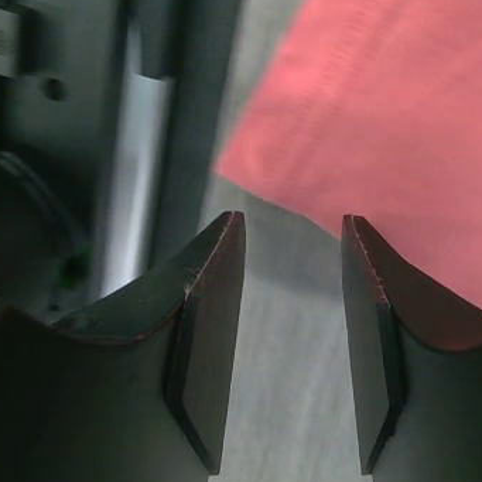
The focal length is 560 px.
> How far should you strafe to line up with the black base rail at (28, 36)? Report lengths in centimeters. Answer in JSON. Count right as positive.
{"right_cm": -7.0}
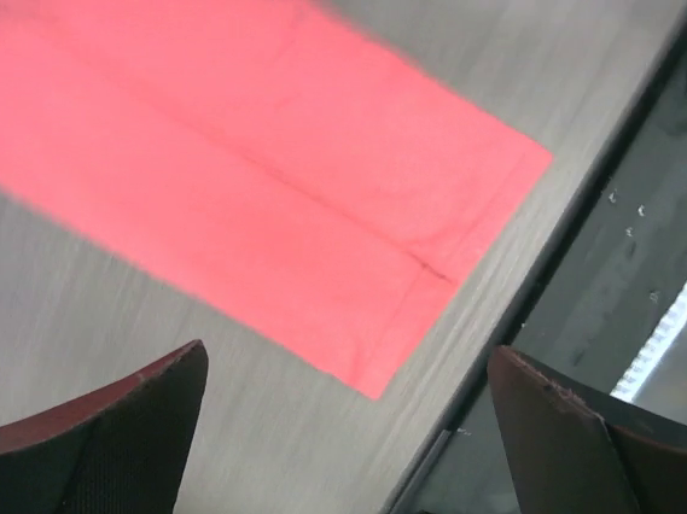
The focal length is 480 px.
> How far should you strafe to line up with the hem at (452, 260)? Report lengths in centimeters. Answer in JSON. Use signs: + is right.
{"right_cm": 7.7}
